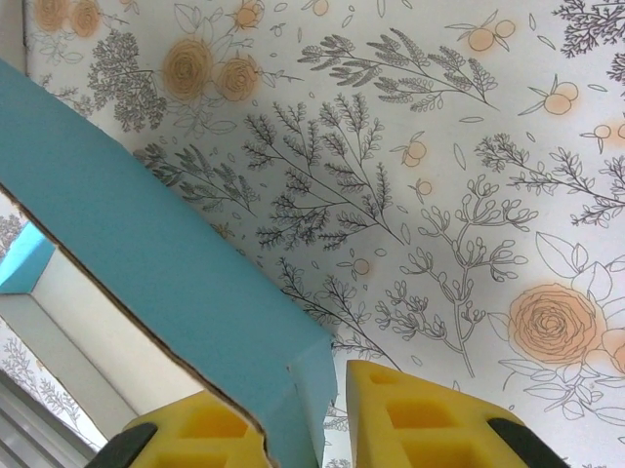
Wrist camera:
d_depth(the spot at [37, 392], the spot at [86, 57]): 48 mm
3D dist the spot at [86, 57] to the spot at [125, 405]: 258 mm
estimated 3D distance, the spot at [287, 116] to the spot at [73, 90]: 188 mm
nearer to lens (the spot at [125, 405] / the spot at [182, 426]): the spot at [182, 426]
sensor-to-spot at [287, 116] distance: 226 mm
